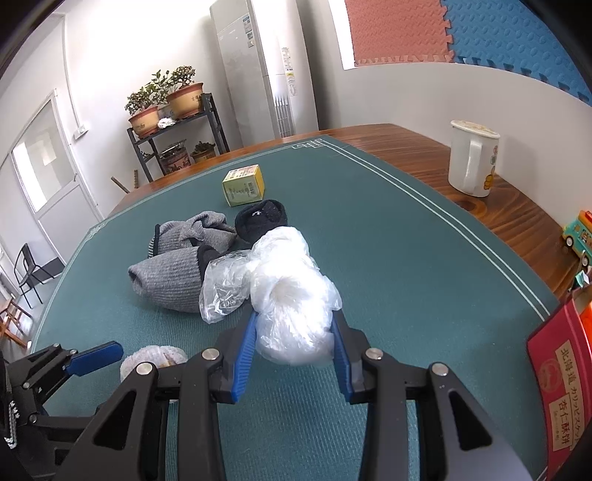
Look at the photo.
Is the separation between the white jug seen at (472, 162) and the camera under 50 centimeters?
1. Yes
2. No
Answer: 1
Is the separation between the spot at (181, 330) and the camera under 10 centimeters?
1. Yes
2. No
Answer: 2
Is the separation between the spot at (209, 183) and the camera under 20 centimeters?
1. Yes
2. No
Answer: 2
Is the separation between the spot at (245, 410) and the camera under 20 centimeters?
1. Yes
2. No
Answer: 1
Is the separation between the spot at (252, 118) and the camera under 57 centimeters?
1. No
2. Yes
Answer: 1
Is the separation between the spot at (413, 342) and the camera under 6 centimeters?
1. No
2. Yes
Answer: 1
